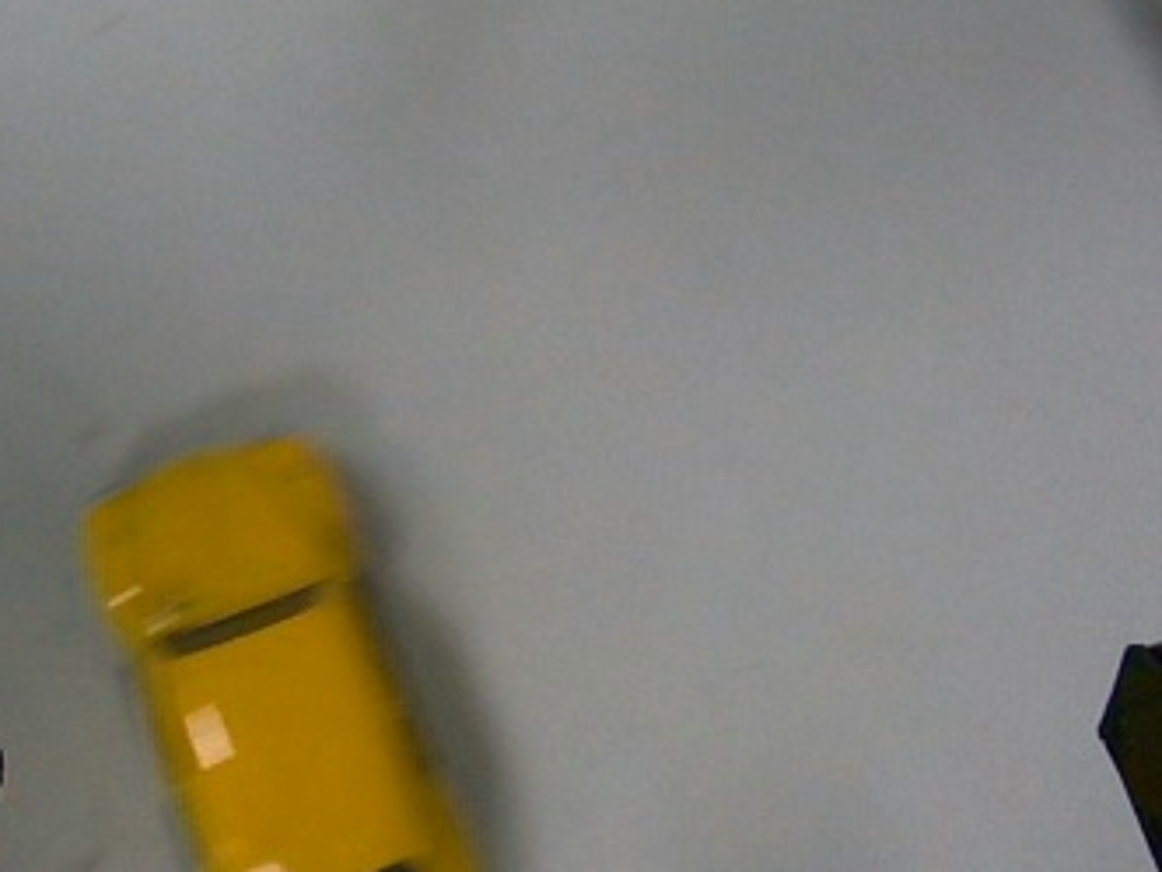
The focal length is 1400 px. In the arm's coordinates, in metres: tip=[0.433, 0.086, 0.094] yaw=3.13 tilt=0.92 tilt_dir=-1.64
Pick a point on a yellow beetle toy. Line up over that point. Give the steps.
Yellow beetle toy: pixel (281, 737)
Where the gripper would land: (347, 853)
Offset right in the picture ~ -0.012 m
Offset up in the picture ~ 0.019 m
Picture right, in the arm's axes = (cos(yaw), sin(yaw)) = (cos(3.13), sin(3.13)) = (-1.000, 0.012)
Picture up, in the arm's axes = (-sin(yaw), cos(yaw)) = (-0.012, -1.000)
Move = offset right * picture right + offset up * picture up = -0.012 * (-1.000, 0.012) + 0.019 * (-0.012, -1.000) = (0.012, -0.019) m
New position = tip + move = (0.433, 0.086) + (0.012, -0.019) = (0.445, 0.067) m
Length of the move = sqrt(0.012**2 + (-0.019)**2) = 0.022 m
Lined up already (within 0.02 m)? 0.022 >= 0.02, so no
